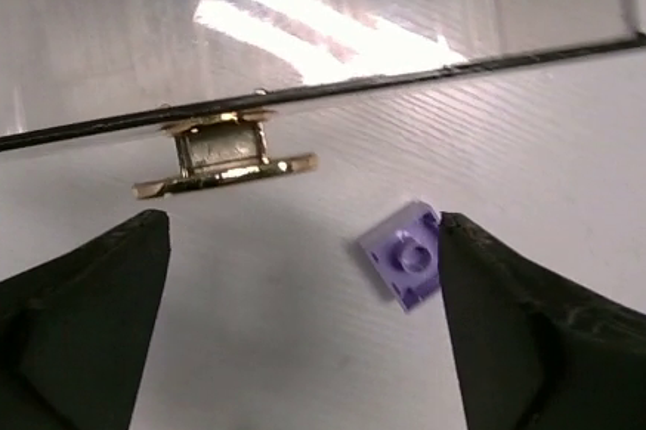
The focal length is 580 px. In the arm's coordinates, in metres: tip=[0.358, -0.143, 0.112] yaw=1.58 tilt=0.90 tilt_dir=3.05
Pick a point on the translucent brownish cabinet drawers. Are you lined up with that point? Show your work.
Translucent brownish cabinet drawers: pixel (259, 6)
Where the gripper would land if lowered straight down: (281, 201)
Offset right in the image ≈ -0.010 m
Offset up in the image ≈ 0.082 m
Image right, in the arm's axes = (cos(yaw), sin(yaw)) = (cos(1.58), sin(1.58)) = (-0.009, 1.000)
Image up, in the arm's axes = (-sin(yaw), cos(yaw)) = (-1.000, -0.009)
Move = offset right × image right + offset up × image up = -0.010 × (-0.009, 1.000) + 0.082 × (-1.000, -0.009) = (-0.082, -0.011) m
New position = tip + move = (0.358, -0.143) + (-0.082, -0.011) = (0.276, -0.154) m
Length of the move = √((-0.082)² + (-0.011)²) = 0.083 m
Lined up (within 0.02 m)? 0.083 ≥ 0.02, so no
